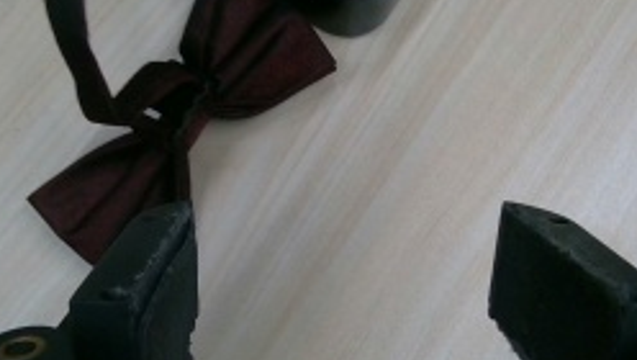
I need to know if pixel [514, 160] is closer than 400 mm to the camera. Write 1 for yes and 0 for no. 1
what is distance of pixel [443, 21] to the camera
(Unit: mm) 230
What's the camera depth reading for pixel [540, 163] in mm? 217
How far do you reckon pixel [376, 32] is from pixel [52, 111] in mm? 132
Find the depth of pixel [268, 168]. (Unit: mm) 213
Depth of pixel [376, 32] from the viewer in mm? 228
